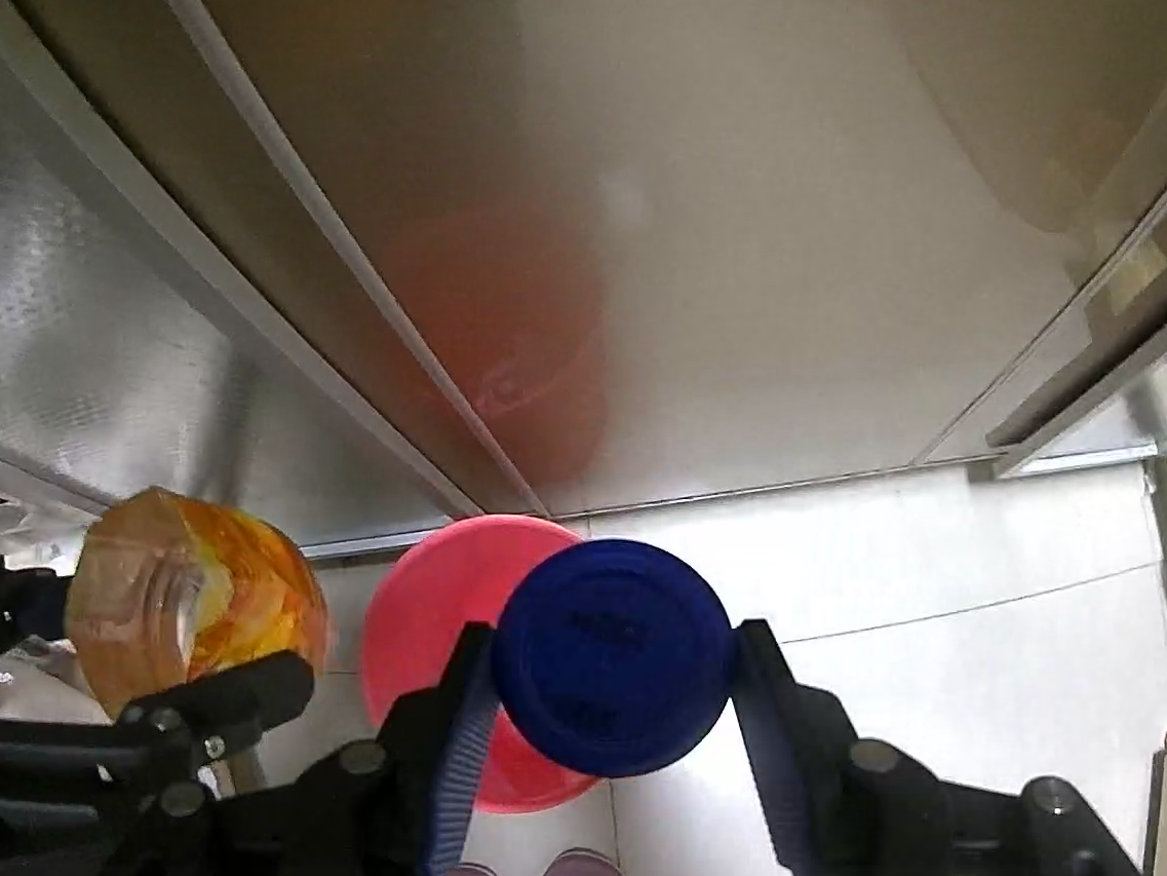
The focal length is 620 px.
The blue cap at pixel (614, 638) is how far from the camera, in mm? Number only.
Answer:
99
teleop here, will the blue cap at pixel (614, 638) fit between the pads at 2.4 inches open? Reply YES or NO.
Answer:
YES.
